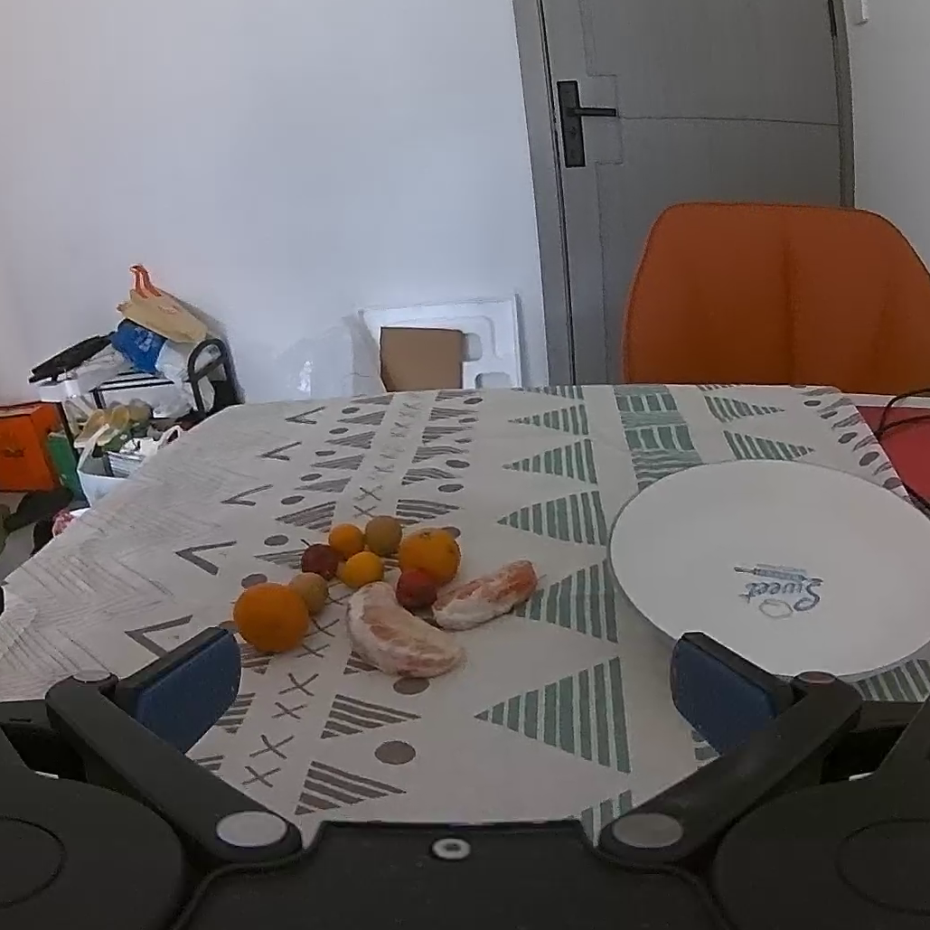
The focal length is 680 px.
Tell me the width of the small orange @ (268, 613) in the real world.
The small orange @ (268, 613) measures 0.044 meters across.

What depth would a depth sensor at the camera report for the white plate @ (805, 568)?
As far as I can tell, the white plate @ (805, 568) is 0.369 meters from the camera.

